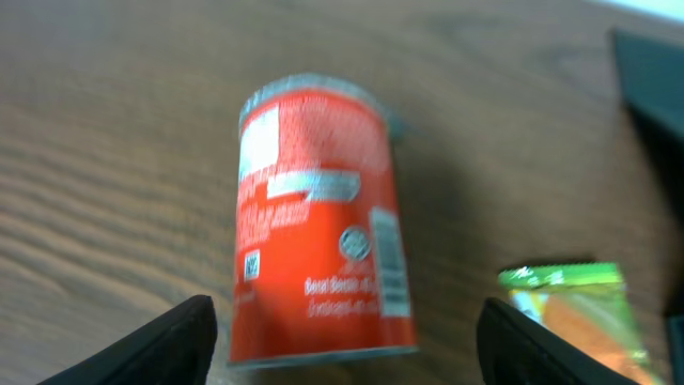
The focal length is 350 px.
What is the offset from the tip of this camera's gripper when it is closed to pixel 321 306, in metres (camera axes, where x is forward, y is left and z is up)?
(0.007, 0.006, 0.000)

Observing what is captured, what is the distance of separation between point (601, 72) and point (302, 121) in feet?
0.869

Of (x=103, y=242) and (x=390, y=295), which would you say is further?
(x=103, y=242)

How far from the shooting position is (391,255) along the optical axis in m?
0.121

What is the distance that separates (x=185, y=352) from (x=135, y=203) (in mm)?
126

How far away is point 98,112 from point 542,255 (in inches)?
10.49

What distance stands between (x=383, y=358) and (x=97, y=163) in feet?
0.589

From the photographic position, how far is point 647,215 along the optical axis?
21.4cm

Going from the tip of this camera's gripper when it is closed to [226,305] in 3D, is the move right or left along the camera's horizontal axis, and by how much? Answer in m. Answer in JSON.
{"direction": "left", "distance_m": 0.055}

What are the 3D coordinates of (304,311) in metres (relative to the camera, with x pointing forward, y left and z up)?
(0.102, 0.012, -0.035)

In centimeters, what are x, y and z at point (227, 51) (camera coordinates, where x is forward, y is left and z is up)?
(23.1, 7.9, 9.4)

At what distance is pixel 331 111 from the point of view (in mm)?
133

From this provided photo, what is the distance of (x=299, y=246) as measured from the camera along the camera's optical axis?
11.0 cm

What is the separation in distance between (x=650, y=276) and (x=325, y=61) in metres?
0.236

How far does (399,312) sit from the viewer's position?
11.4 centimetres

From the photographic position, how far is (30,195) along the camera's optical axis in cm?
17.4

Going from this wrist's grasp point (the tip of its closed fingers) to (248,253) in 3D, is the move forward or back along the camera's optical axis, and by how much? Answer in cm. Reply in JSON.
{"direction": "forward", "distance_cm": 2.2}

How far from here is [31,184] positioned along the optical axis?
0.176 metres

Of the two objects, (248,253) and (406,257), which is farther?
(406,257)

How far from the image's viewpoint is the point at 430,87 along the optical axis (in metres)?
0.239

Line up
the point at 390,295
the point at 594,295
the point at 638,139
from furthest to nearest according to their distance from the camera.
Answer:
1. the point at 638,139
2. the point at 594,295
3. the point at 390,295

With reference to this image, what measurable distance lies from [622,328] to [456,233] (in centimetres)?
8.2

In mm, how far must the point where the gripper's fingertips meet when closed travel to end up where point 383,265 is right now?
26

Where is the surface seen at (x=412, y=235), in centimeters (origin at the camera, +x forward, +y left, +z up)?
(18.9, -3.7, -2.3)

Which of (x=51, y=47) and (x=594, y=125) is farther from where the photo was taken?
(x=594, y=125)

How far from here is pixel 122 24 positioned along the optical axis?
23.1 cm

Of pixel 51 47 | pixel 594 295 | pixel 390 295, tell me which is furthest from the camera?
pixel 51 47
